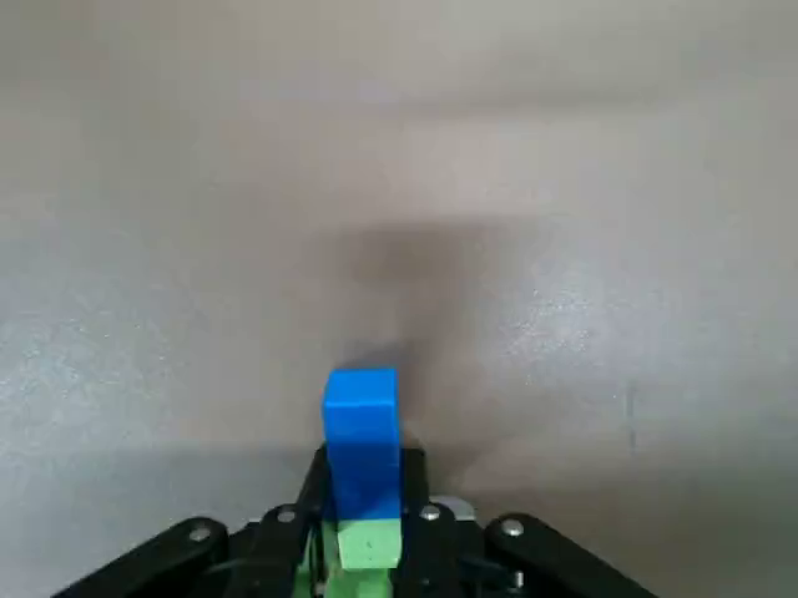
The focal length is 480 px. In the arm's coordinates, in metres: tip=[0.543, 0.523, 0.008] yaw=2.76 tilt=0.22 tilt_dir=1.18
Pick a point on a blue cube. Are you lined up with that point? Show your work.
Blue cube: at (362, 431)
Spot straight below the gripper: (374, 470)
Gap right in the image ≈ 0.000 m
Gap up in the image ≈ 0.033 m
Image right, in the arm's axes = (cos(yaw), sin(yaw)) = (cos(2.76), sin(2.76)) = (-0.928, 0.372)
Image up, in the arm's axes = (-sin(yaw), cos(yaw)) = (-0.372, -0.928)
Move = gap right · image right + gap up · image up = 0.000 · (-0.928, 0.372) + 0.033 · (-0.372, -0.928) = (-0.012, -0.031) m
Target = tip + move = (0.543, 0.523) + (-0.012, -0.031) = (0.531, 0.492) m
Distance to move = √((-0.012)² + (-0.031)²) = 0.033 m
Lined up (within 0.02 m)? 0.033 ≥ 0.02, so no
